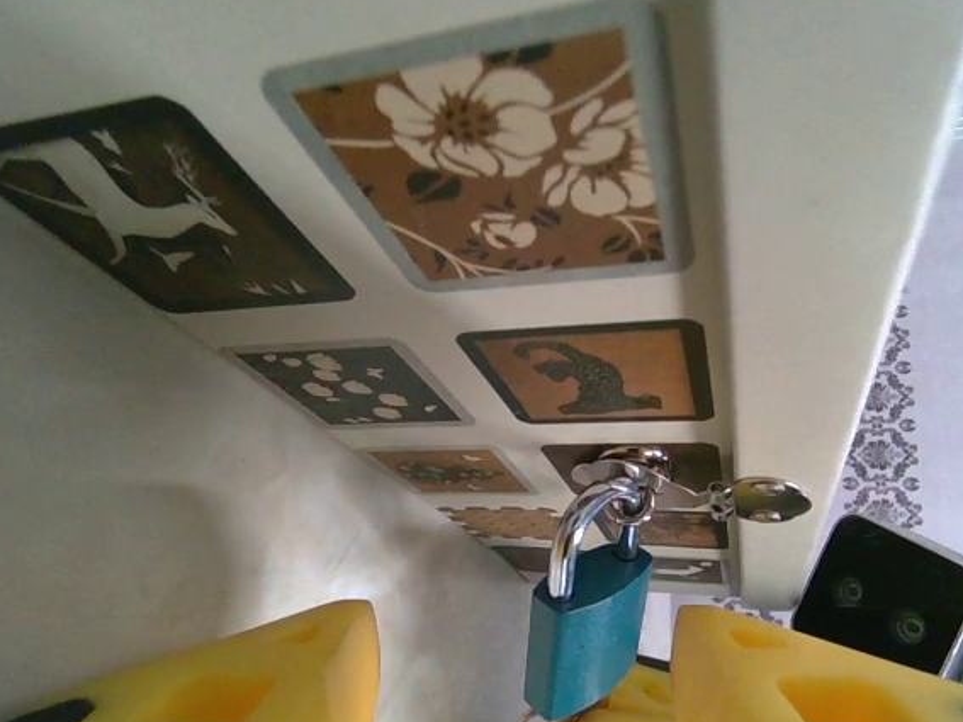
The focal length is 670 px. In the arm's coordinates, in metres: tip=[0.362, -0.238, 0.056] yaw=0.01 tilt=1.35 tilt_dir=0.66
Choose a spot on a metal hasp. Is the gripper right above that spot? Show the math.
Metal hasp: pixel (636, 457)
Spot straight below the gripper: (280, 621)
Gap right in the picture: about 0.018 m
Gap up in the picture: about 0.027 m
Picture right, in the arm's axes = (cos(yaw), sin(yaw)) = (cos(0.01), sin(0.01)) = (1.000, 0.010)
Picture up, in the arm's axes = (-sin(yaw), cos(yaw)) = (-0.010, 1.000)
Move = gap right * picture right + gap up * picture up = 0.018 * (1.000, 0.010) + 0.027 * (-0.010, 1.000) = (0.018, 0.027) m
Goal = tip + move = (0.362, -0.238) + (0.018, 0.027) = (0.380, -0.211) m
Length of the move = sqrt(0.018^2 + 0.027^2) = 0.032 m
Lined up (within 0.02 m)? 0.032 >= 0.02, so no
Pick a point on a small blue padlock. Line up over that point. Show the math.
Small blue padlock: pixel (586, 632)
Spot straight below the gripper: (280, 621)
Gap right in the picture: about 0.019 m
Gap up in the picture: about -0.002 m
Picture right, in the arm's axes = (cos(yaw), sin(yaw)) = (cos(0.01), sin(0.01)) = (1.000, 0.010)
Picture up, in the arm's axes = (-sin(yaw), cos(yaw)) = (-0.010, 1.000)
Move = gap right * picture right + gap up * picture up = 0.019 * (1.000, 0.010) + (-0.002) * (-0.010, 1.000) = (0.019, -0.002) m
Goal = tip + move = (0.362, -0.238) + (0.019, -0.002) = (0.381, -0.240) m
Length of the move = sqrt(0.019^2 + (-0.002)^2) = 0.019 m
Lined up already (within 0.02 m)? 0.019 < 0.02, so yes
